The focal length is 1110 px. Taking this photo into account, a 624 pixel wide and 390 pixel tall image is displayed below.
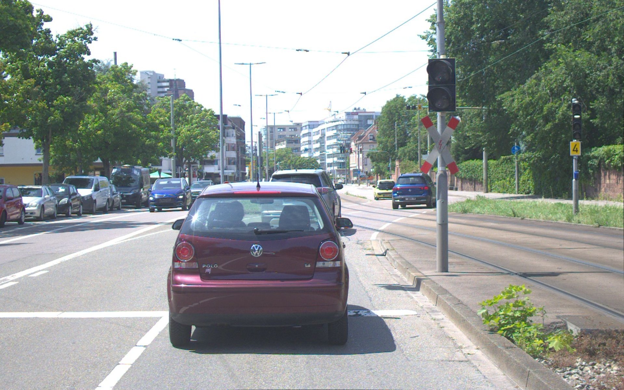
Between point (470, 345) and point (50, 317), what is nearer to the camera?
point (470, 345)

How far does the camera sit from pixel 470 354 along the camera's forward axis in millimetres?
9734

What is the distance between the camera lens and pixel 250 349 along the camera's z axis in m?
9.67

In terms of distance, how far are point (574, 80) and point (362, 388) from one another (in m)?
47.7

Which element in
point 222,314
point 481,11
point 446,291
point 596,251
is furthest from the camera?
point 481,11

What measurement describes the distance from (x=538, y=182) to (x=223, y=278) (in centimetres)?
6061

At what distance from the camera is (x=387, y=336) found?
10.8 meters

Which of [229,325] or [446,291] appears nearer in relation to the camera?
[229,325]

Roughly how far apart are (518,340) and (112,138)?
195ft

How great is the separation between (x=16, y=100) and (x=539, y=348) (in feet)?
137

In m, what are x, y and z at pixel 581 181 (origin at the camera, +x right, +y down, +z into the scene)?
(14.02, -0.47, 57.49)

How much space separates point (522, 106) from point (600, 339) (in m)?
46.6

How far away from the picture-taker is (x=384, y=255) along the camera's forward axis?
69.2 ft

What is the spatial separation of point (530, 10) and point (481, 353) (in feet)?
167

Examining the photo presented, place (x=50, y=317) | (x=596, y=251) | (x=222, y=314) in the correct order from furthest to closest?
1. (x=596, y=251)
2. (x=50, y=317)
3. (x=222, y=314)

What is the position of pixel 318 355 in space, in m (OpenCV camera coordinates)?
(0.07, 1.41, 9.58)

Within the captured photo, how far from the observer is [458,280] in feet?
48.7

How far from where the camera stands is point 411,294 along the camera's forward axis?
47.1 feet

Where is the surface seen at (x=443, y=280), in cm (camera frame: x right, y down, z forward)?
(180, 119, 1497)

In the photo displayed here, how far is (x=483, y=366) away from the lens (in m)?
9.19

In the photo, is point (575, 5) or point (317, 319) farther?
point (575, 5)

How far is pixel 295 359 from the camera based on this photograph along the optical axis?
9385 mm

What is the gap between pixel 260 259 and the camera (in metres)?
9.09
